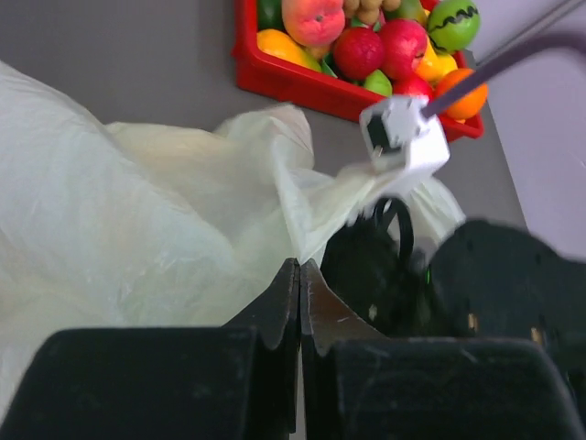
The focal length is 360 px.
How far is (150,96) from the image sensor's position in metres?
0.395

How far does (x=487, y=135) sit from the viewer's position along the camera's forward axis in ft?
2.540

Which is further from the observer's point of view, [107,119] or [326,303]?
[107,119]

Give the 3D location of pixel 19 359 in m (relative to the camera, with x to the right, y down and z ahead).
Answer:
(-0.187, 0.093, 0.238)

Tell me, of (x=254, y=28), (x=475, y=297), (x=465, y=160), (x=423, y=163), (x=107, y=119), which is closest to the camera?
(x=475, y=297)

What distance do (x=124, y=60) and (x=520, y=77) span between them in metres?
0.832

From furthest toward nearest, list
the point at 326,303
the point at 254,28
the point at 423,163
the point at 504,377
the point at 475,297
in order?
the point at 254,28 > the point at 423,163 > the point at 475,297 > the point at 326,303 > the point at 504,377

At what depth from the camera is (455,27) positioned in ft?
1.814

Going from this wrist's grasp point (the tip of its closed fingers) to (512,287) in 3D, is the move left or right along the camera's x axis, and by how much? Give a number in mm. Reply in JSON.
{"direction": "right", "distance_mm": 81}

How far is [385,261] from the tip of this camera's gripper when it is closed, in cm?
8.4

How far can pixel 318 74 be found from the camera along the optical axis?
435mm

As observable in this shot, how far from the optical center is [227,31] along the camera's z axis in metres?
0.482

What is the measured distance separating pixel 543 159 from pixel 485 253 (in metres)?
0.776

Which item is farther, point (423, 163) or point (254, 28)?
point (254, 28)

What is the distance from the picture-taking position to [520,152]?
80.0cm

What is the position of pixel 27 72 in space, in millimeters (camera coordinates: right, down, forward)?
(-258, -141, 338)

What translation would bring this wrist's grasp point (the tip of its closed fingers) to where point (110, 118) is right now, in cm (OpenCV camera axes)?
(-19.4, -12.4, 21.6)

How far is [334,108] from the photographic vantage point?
511 millimetres

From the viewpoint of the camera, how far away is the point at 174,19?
44.3 centimetres

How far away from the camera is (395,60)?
0.498 metres

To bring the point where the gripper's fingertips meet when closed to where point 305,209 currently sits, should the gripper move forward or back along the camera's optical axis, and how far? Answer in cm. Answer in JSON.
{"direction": "forward", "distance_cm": 2.2}

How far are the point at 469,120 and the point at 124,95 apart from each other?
21.01 inches

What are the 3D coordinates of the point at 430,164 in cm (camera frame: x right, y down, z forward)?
(7.7, -3.2, 20.5)

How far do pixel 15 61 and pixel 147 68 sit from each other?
0.121 meters

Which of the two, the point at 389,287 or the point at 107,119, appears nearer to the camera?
the point at 389,287

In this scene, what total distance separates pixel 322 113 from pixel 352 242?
34.9 centimetres

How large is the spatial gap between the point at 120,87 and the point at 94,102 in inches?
1.31
